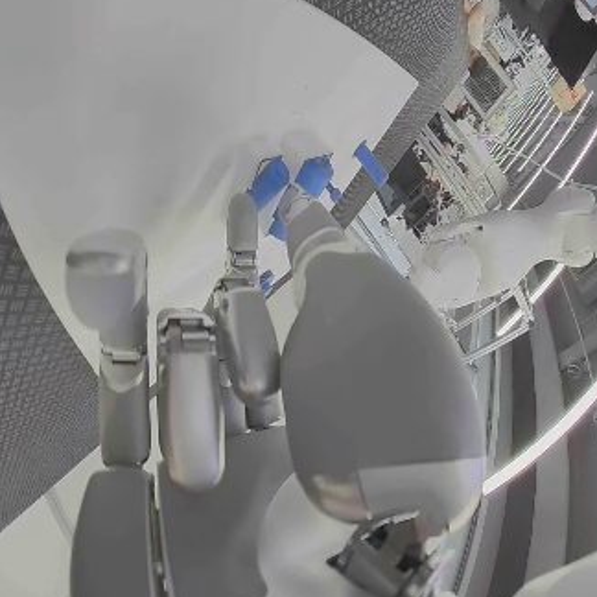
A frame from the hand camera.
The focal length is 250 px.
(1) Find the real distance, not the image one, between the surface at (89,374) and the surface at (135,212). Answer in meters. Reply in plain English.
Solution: Straight-line distance, the surface at (89,374) to the surface at (135,212): 0.154m.
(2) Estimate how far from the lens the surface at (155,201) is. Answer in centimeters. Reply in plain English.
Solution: Looking through the camera, the surface at (155,201) is about 9.7cm away.
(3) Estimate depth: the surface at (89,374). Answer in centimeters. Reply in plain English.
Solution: From the lens, the surface at (89,374) is about 16.4cm away.
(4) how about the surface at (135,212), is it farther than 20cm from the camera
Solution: no
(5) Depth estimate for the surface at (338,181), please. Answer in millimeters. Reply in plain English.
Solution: The distance between the lens and the surface at (338,181) is 292mm.
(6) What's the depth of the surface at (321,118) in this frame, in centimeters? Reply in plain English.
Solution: Seen from the camera, the surface at (321,118) lies at a depth of 15.7cm.
